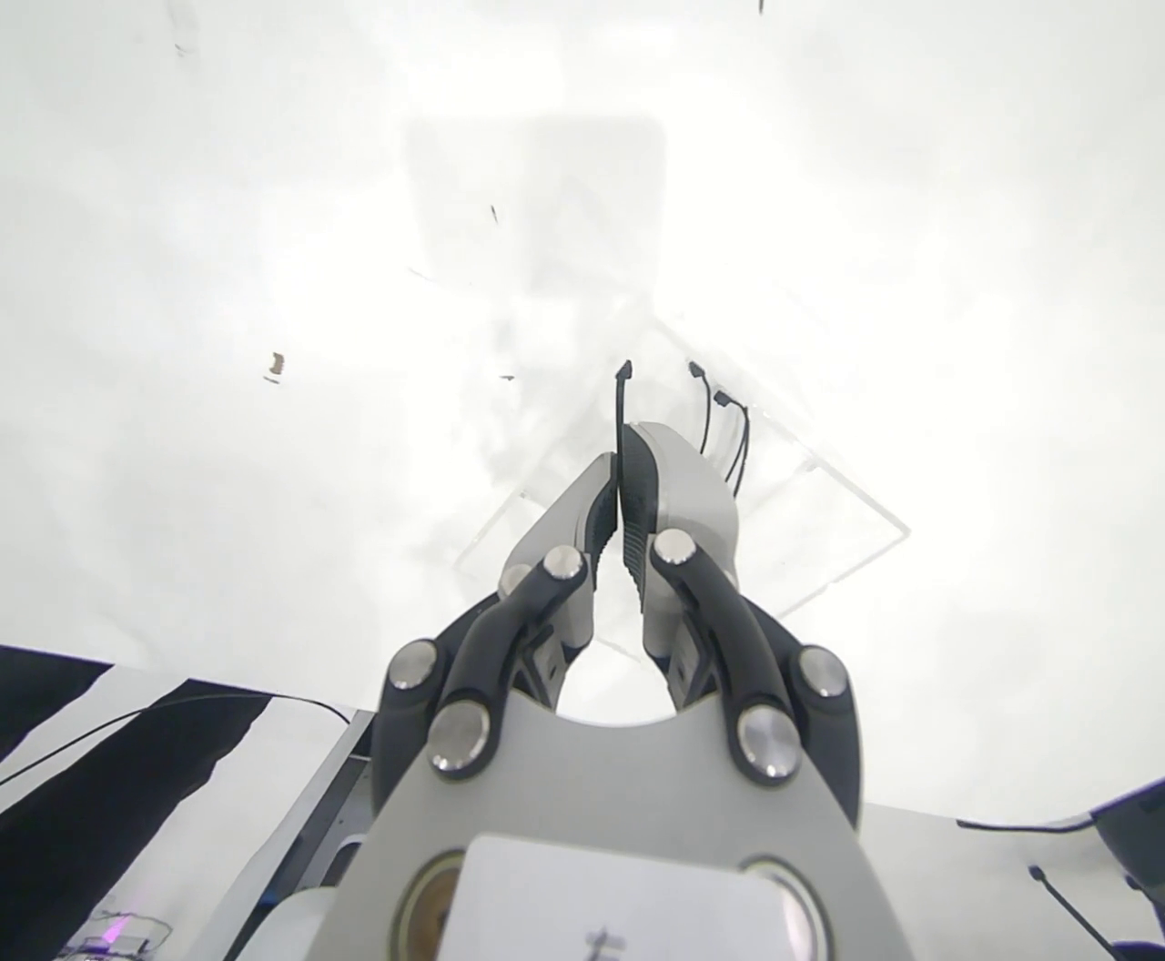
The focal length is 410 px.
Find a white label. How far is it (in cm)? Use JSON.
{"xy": [528, 899], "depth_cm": 4.4}
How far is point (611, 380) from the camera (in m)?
0.137
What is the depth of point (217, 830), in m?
1.833
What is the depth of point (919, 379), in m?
0.134
